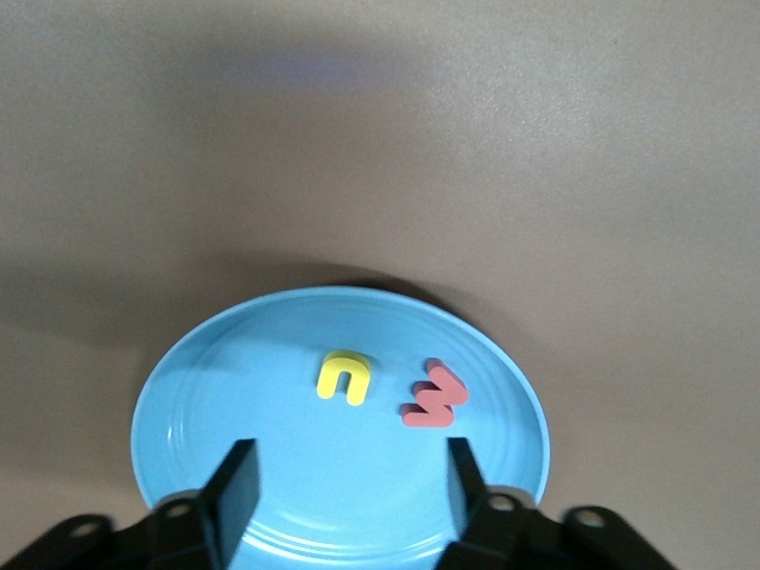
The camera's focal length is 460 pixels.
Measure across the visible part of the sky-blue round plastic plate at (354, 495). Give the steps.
Real size ≈ 18.7 cm
Edges: (133, 428), (546, 428)
Size in pixels = 546 - 133 = 413 px
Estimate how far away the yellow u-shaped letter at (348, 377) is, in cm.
21.1
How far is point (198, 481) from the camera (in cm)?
23.8
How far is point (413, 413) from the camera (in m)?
0.221
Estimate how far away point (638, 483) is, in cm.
25.4
